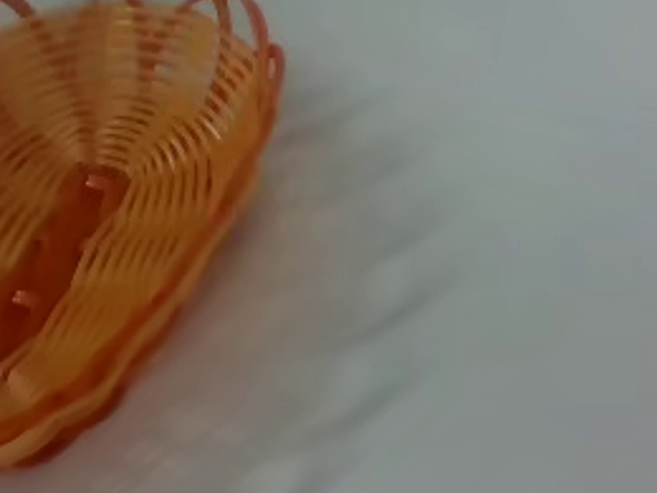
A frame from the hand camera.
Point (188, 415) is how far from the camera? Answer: 35.3 cm
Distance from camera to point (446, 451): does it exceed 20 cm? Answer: yes
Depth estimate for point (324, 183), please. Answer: 39.8 cm
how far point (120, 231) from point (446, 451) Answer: 9.9 cm
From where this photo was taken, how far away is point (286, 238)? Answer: 38.7 cm
